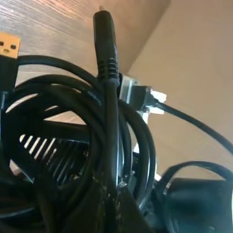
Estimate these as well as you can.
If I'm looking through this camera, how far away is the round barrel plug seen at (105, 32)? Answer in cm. 11.1 cm
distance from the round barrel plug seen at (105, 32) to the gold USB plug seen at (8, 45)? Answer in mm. 52 mm
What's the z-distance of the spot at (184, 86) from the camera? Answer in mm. 826 mm
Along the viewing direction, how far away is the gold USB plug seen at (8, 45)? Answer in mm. 110 mm
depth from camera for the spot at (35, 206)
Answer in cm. 9.8 cm
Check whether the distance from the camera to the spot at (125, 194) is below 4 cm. no
